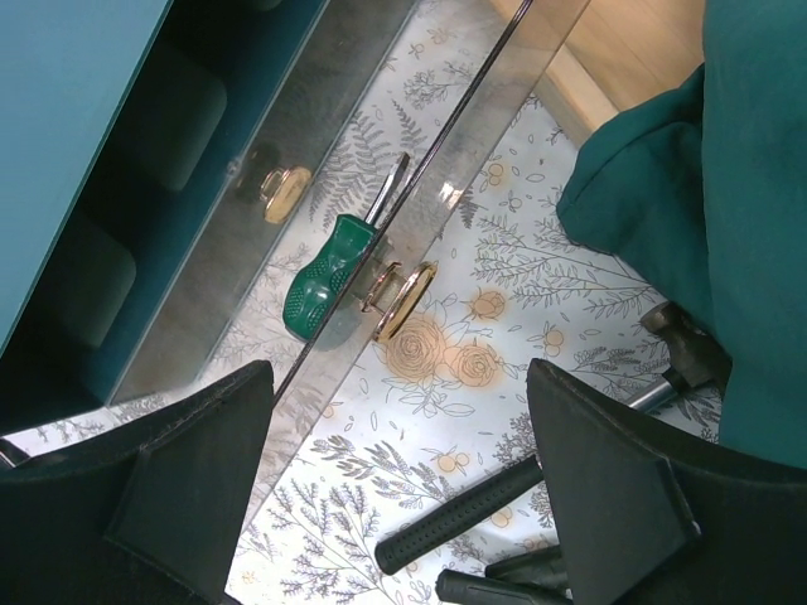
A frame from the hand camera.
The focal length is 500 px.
Scanning the image like a line of Arabic text, which would you come to first, the hammer near (699, 362) or the green-handled screwdriver near (315, 289)? Answer in JSON.
Answer:
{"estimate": "the hammer"}
Tapping the hammer near (699, 362) on its left side as the camera sees it: will that move the hammer near (699, 362) away from the green-handled screwdriver near (315, 289)? Answer in JSON.
Answer:
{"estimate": "yes"}
